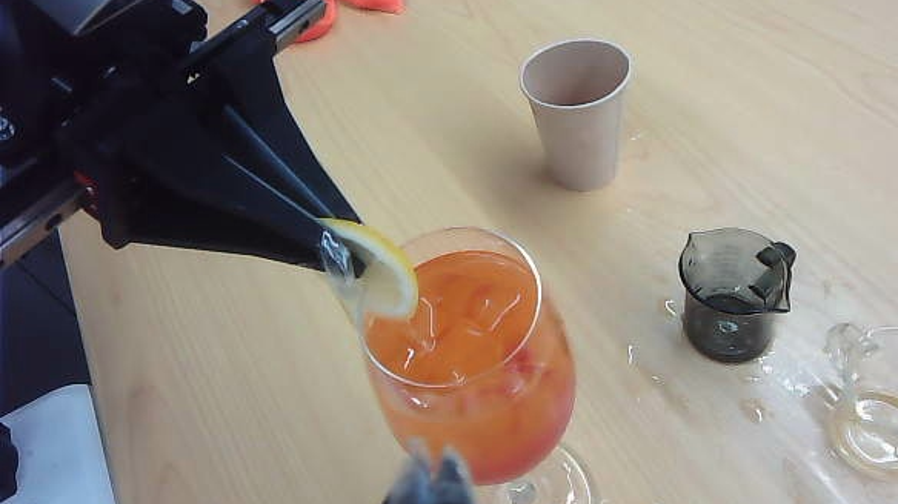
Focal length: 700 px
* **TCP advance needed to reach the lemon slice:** 12.2 cm
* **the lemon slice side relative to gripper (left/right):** left
